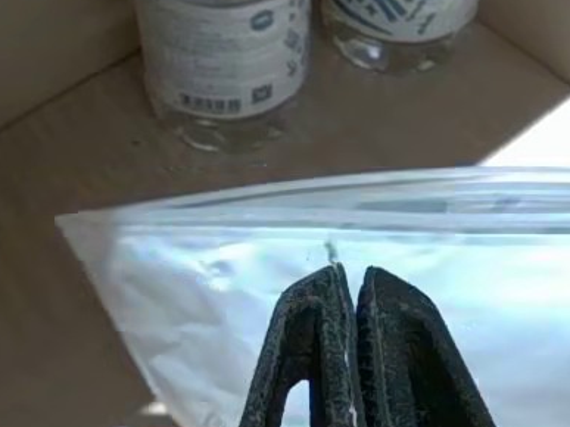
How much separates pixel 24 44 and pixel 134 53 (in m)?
0.06

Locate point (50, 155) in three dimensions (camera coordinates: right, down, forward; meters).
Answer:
(-0.102, -0.024, 0.416)

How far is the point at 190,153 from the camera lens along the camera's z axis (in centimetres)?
42.0

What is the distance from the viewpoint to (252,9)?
1.184ft

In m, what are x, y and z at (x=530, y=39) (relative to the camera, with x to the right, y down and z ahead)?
(0.112, -0.079, 0.455)

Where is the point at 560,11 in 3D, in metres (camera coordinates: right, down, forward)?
(0.119, -0.087, 0.434)

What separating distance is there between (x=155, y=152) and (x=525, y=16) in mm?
180

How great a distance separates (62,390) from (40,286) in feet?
0.16

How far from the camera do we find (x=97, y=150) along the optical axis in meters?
0.42

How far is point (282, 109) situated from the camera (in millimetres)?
410

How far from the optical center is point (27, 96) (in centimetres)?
42.7

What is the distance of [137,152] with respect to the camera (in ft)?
1.38

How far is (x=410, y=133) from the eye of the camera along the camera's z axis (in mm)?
431

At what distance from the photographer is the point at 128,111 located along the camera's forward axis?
434 mm

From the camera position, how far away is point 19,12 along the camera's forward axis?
1.311ft
